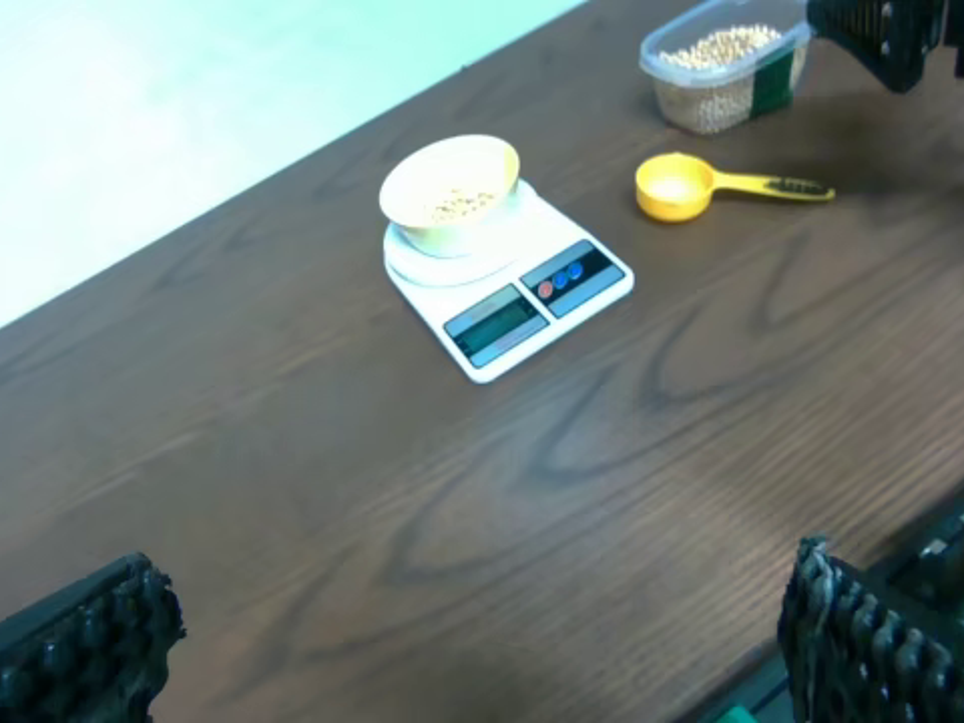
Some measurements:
Prompt: Measure the gap from the fingertips to the scale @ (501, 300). Answer in centimetres. Roughly is fine. Answer in JSON.
Response: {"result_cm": 43}

